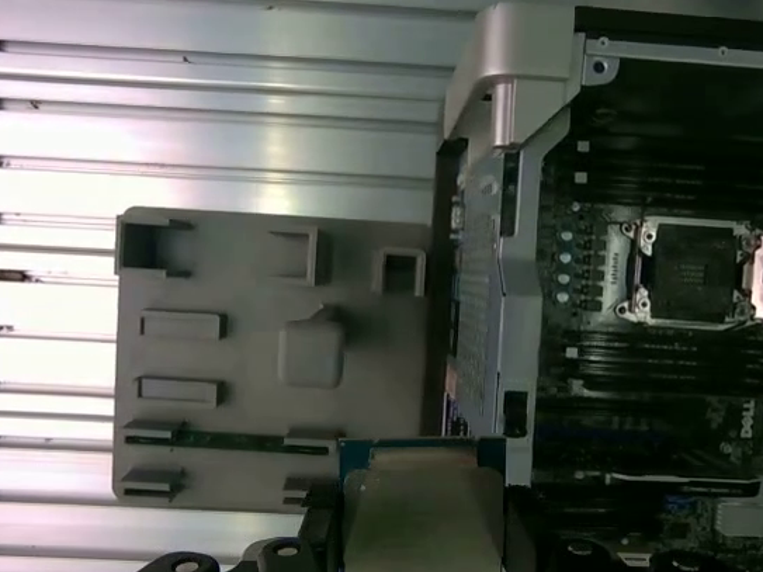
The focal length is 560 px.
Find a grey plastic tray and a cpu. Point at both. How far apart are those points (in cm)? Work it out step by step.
Grey plastic tray: at (222, 266), depth ≈ 38.4 cm
Cpu: at (419, 538), depth ≈ 14.2 cm
Offset in the image plane ≈ 14.8 cm
Depth offset = 38.4 − 14.2 = 24.2 cm
Distance = √(offset in the image plane² + depth offset²) = √(14.8² + 24.2²) = 28.4 cm
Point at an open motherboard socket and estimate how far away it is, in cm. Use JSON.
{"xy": [685, 271], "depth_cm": 38.1}
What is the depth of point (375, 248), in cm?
38.7
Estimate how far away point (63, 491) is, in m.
0.396
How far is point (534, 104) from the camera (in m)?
0.227
